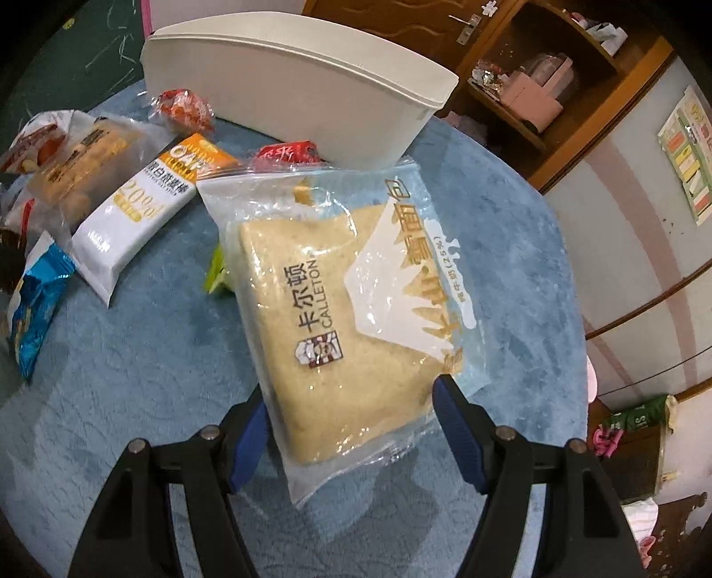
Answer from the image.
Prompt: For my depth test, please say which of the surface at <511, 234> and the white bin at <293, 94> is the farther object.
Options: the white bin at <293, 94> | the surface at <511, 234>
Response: the surface at <511, 234>

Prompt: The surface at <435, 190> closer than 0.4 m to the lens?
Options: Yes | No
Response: Yes

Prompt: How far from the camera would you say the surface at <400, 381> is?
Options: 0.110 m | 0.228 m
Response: 0.110 m

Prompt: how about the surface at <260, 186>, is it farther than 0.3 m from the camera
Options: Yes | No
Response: No

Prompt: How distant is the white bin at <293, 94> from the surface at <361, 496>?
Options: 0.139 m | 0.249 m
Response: 0.249 m

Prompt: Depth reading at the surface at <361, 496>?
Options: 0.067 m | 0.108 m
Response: 0.108 m

